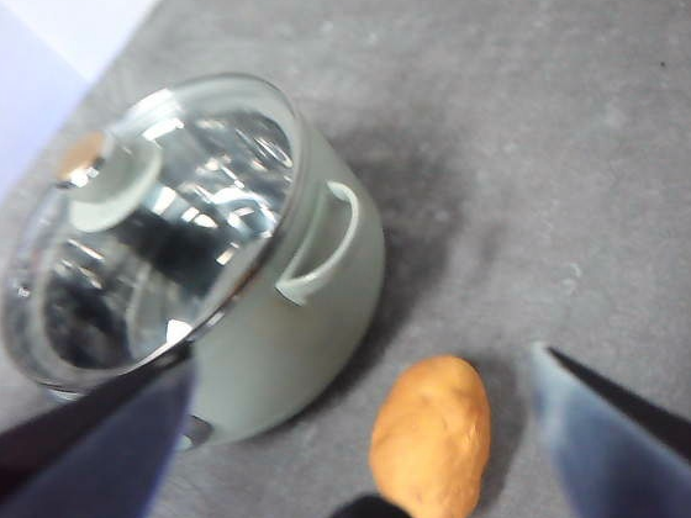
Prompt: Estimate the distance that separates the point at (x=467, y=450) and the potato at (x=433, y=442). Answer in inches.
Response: The vector from the point at (x=467, y=450) to the potato at (x=433, y=442) has a length of 0.7 inches.

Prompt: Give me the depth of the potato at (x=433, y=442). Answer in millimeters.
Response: The distance from the camera to the potato at (x=433, y=442) is 293 millimeters.

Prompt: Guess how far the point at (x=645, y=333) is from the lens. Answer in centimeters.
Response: In this image, the depth of the point at (x=645, y=333) is roughly 31.9 centimeters.

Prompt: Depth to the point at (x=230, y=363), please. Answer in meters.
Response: The point at (x=230, y=363) appears at a camera distance of 0.315 meters.

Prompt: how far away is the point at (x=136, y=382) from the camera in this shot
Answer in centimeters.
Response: The camera is separated from the point at (x=136, y=382) by 10.5 centimeters.

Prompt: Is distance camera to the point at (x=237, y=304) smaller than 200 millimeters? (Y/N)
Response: N

